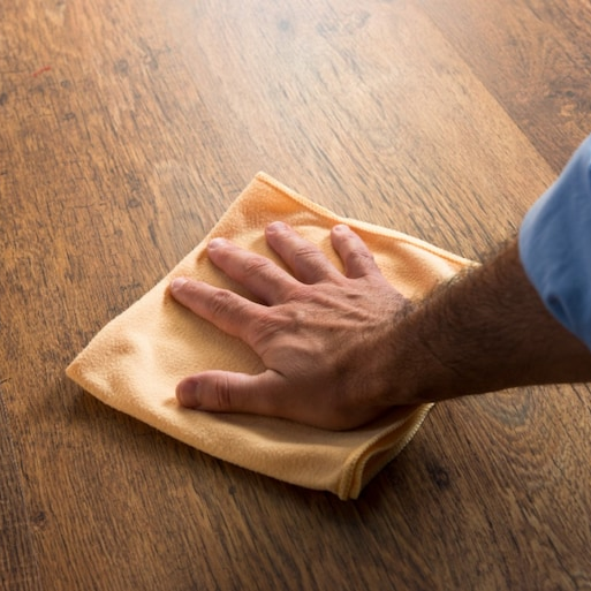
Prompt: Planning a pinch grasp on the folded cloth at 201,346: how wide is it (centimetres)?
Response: About 20.7 centimetres.

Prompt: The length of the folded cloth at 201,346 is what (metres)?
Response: About 0.308 metres.

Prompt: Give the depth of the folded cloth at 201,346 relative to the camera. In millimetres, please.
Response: About 1119 millimetres.

